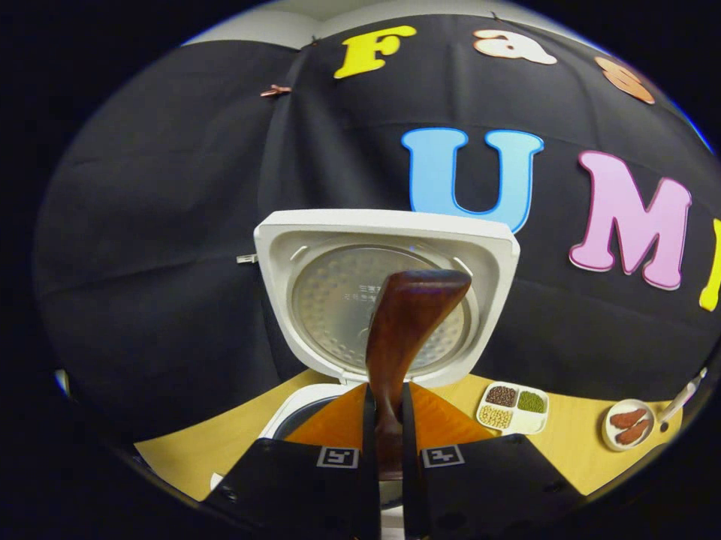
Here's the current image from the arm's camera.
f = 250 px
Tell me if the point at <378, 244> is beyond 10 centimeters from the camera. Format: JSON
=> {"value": true}
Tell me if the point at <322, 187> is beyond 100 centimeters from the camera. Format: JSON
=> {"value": false}
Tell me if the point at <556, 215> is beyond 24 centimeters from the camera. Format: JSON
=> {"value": true}
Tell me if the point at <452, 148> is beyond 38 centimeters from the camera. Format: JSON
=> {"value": true}
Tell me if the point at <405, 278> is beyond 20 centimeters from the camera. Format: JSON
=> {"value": false}
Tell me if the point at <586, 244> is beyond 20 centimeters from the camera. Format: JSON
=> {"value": true}
